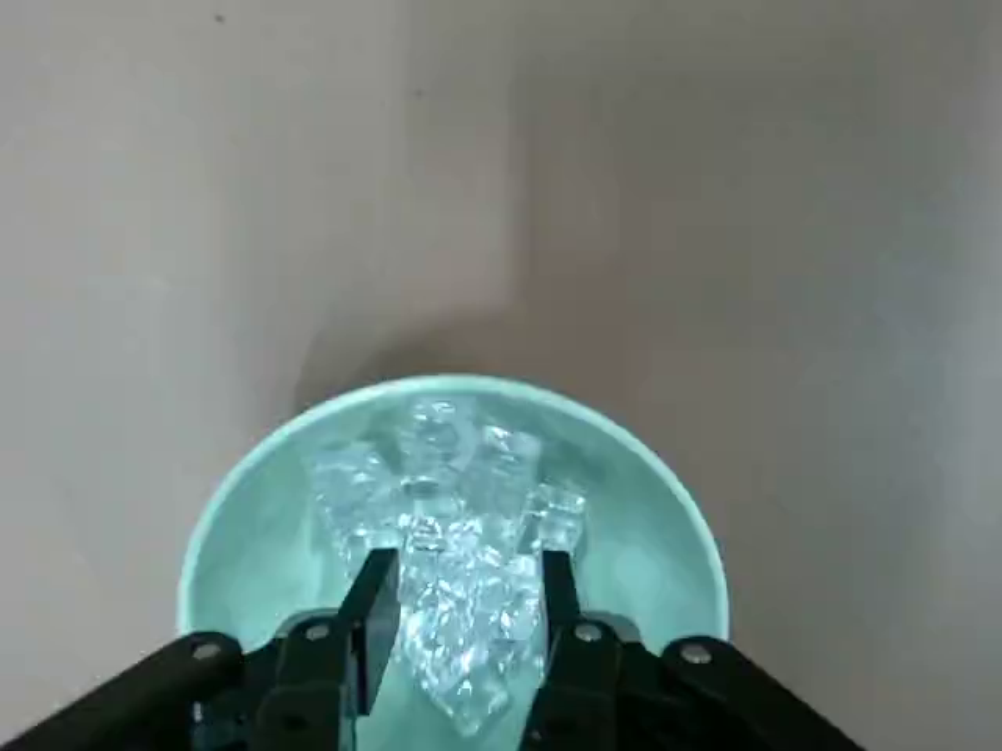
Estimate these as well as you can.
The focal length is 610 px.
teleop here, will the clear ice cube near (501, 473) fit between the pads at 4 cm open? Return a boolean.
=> true
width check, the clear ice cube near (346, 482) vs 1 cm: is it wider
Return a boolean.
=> true
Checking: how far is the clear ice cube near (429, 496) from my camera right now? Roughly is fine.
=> Roughly 18 cm from the viewpoint.
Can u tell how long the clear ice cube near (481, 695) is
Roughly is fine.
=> I'd put the clear ice cube near (481, 695) at 2 cm.
